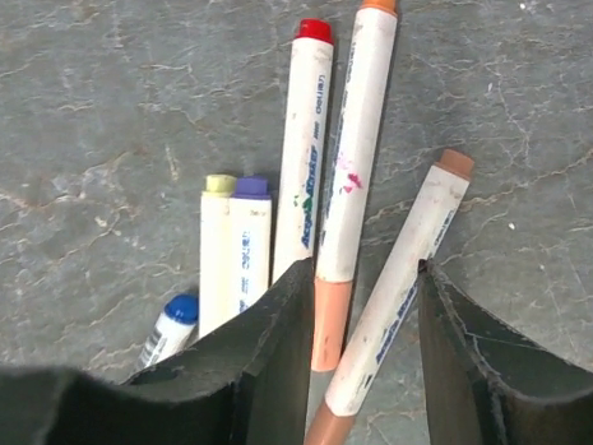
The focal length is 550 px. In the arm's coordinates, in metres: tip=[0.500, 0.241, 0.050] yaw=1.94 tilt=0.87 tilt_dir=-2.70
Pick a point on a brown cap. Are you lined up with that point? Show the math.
Brown cap: at (328, 432)
Where the gripper would land if lowered straight down: (376, 255)
Gap right in the picture: about -0.015 m
Gap up in the picture: about -0.058 m
Picture right, in the arm's axes = (cos(yaw), sin(yaw)) = (cos(1.94), sin(1.94)) = (-0.361, 0.933)
Picture up, in the arm's axes = (-sin(yaw), cos(yaw)) = (-0.933, -0.361)
Move = gap right * picture right + gap up * picture up = -0.015 * (-0.361, 0.933) + (-0.058) * (-0.933, -0.361) = (0.060, 0.007) m
New position = tip + move = (0.500, 0.241) + (0.060, 0.007) = (0.560, 0.248) m
Distance to move = sqrt(0.060^2 + 0.007^2) = 0.060 m
Lined up (within 0.02 m)? 0.060 >= 0.02, so no
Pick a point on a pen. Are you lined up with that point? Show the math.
Pen: at (376, 15)
Where the gripper would land if lowered straight down: (376, 255)
Gap right in the picture: about 0.001 m
Gap up in the picture: about 0.076 m
Picture right, in the arm's axes = (cos(yaw), sin(yaw)) = (cos(1.94), sin(1.94)) = (-0.361, 0.933)
Picture up, in the arm's axes = (-sin(yaw), cos(yaw)) = (-0.933, -0.361)
Move = gap right * picture right + gap up * picture up = 0.001 * (-0.361, 0.933) + 0.076 * (-0.933, -0.361) = (-0.071, -0.027) m
New position = tip + move = (0.500, 0.241) + (-0.071, -0.027) = (0.429, 0.214) m
Distance to move = sqrt((-0.071)^2 + (-0.027)^2) = 0.076 m
Lined up (within 0.02 m)? 0.076 >= 0.02, so no
